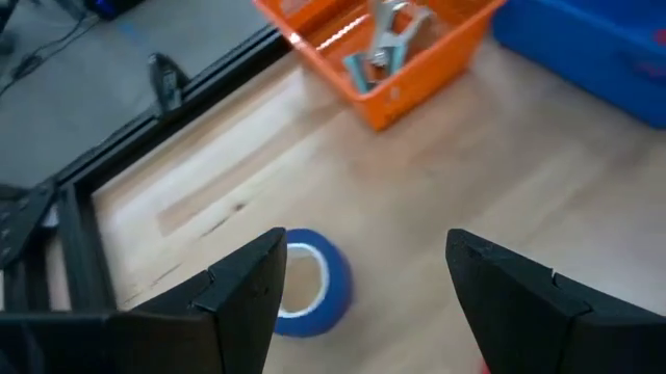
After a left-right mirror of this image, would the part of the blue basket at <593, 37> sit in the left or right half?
Left
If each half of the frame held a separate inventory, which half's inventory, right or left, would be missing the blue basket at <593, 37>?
Left
